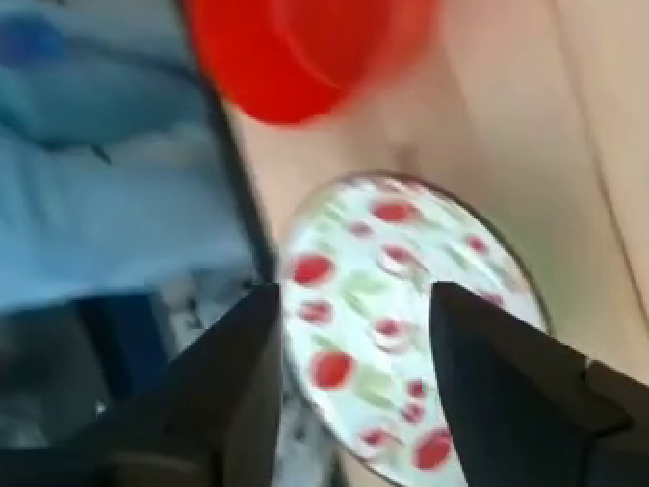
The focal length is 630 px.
Question: The spot at [264, 137]: less than 50 cm from camera?
Answer: yes

Question: Give me the depth of the spot at [33, 351].
Answer: about 131.7 cm

Question: depth from camera for the spot at [128, 391]
Answer: about 112.7 cm

